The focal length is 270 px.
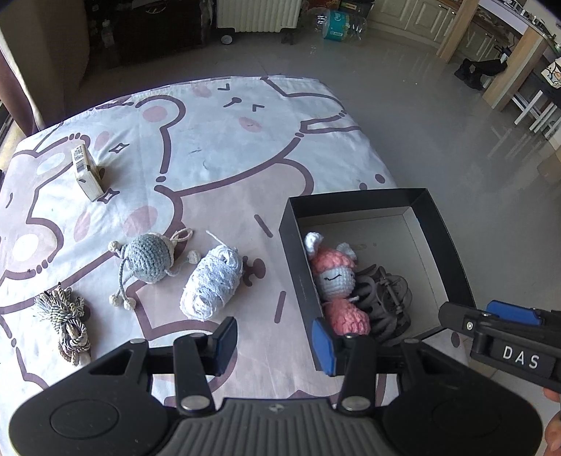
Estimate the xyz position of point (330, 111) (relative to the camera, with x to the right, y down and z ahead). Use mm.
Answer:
(95, -226, 487)

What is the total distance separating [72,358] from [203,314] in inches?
6.49

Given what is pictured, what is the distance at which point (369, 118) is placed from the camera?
0.79 meters

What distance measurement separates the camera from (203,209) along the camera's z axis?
1.110ft

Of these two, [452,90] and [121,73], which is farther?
[452,90]

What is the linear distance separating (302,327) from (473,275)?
556 millimetres

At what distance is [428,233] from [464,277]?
0.268 ft

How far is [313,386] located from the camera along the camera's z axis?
25.4cm

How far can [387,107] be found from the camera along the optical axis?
85.8cm

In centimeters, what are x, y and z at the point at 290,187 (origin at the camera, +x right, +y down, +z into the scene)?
(1.4, -5.6, 37.4)

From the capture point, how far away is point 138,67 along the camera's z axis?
80.9 cm

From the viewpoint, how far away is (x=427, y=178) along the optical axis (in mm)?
702

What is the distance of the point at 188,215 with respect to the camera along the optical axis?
33.1cm

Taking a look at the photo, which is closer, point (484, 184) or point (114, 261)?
point (114, 261)

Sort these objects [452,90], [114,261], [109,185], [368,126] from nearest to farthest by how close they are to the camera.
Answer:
[114,261] → [109,185] → [368,126] → [452,90]

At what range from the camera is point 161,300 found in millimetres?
274

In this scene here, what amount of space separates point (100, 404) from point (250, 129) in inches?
17.00

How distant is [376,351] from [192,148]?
38.4 cm

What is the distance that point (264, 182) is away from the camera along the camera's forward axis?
1.221 feet

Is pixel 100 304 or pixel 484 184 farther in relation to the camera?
pixel 484 184

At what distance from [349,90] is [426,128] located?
0.31m

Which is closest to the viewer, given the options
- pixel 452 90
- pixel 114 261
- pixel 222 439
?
pixel 222 439

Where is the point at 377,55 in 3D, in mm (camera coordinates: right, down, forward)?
(489, -894, 1130)
